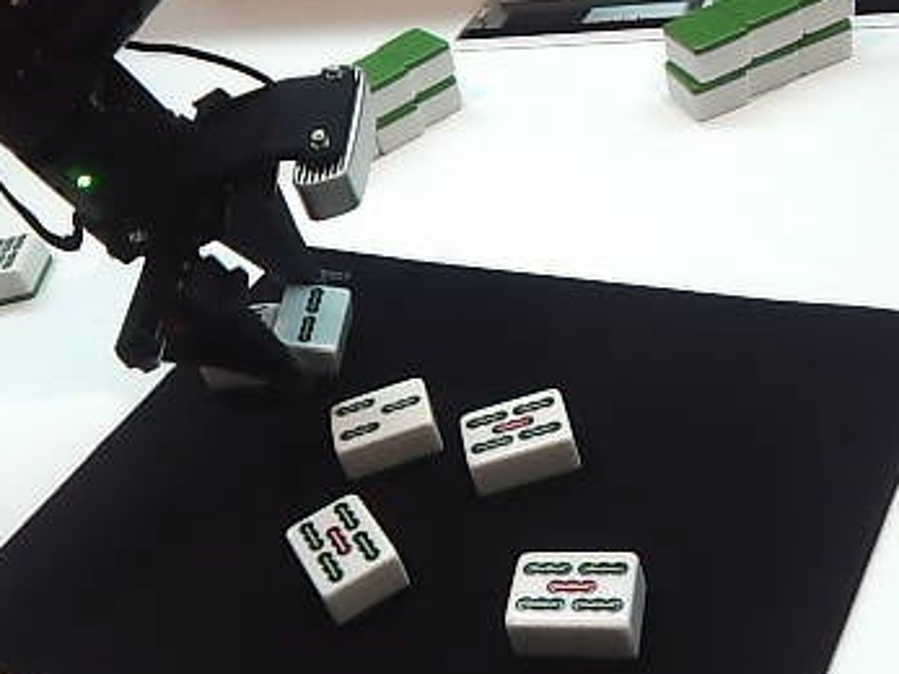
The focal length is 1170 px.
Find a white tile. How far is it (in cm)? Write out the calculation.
Location: (345, 550)
Edges: (309, 579), (385, 534)
Size in the image = sqrt((385 - 309)**2 + (579 - 534)**2) = 88 px
Physical size ~ 3.3 cm
Distance from the camera = focal length * physical size / size in the image = 1170 * 3.3 / 88 = 43.9 cm
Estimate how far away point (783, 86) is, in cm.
66.2
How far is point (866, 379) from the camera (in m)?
0.471
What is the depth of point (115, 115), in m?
0.469
